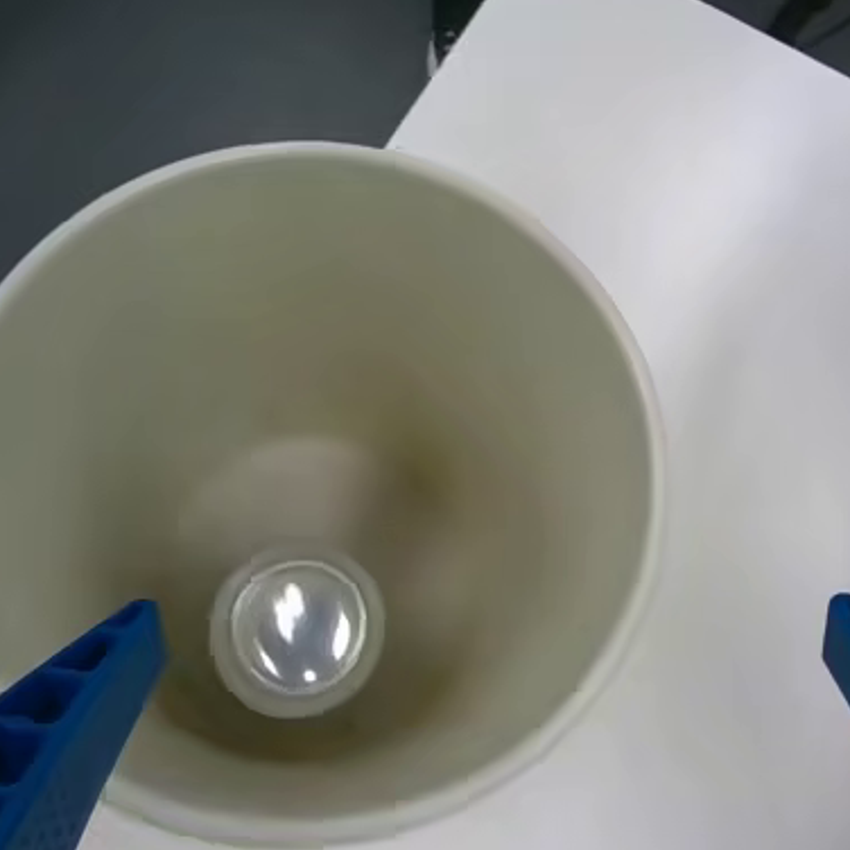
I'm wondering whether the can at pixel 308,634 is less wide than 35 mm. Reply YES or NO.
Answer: NO
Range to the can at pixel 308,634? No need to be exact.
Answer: 16 in
